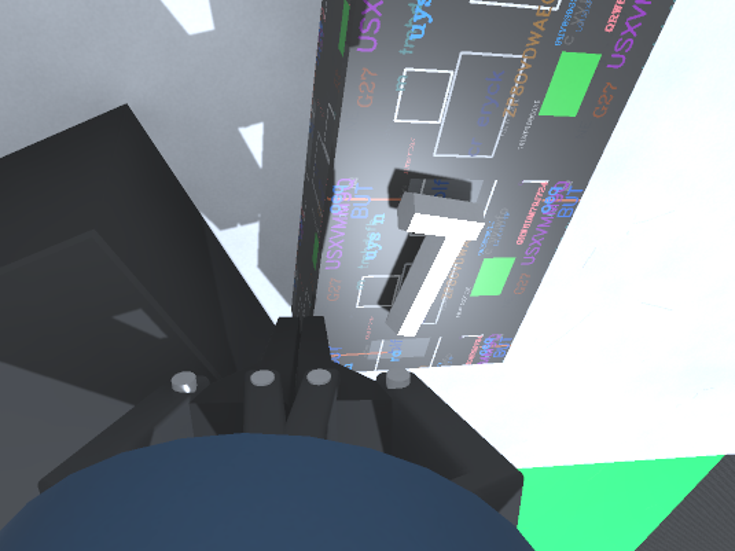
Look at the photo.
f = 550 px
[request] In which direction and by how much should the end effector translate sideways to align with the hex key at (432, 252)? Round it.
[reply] 3 centimeters right
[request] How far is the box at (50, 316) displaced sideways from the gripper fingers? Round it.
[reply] 4 centimeters left
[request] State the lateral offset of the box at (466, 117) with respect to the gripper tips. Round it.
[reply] 3 centimeters right
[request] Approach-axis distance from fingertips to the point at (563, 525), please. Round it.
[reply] Approx. 13 centimeters
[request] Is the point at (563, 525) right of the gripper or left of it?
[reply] Right
